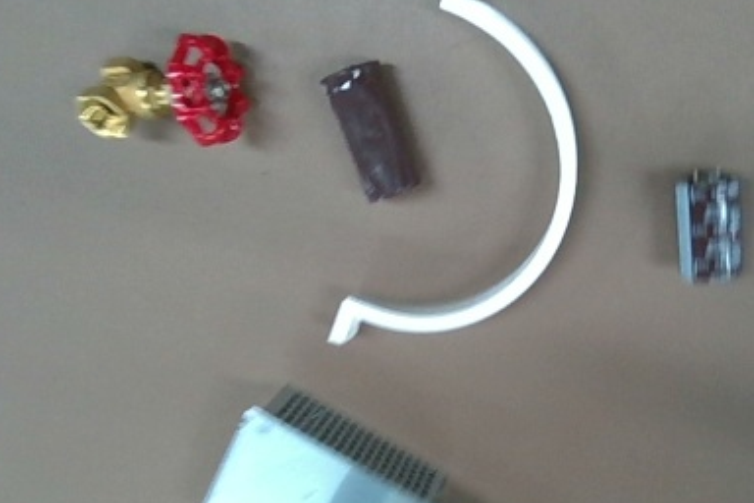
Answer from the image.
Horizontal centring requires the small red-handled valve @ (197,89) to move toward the right.
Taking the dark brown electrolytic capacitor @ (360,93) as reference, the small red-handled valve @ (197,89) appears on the left side in the photo.
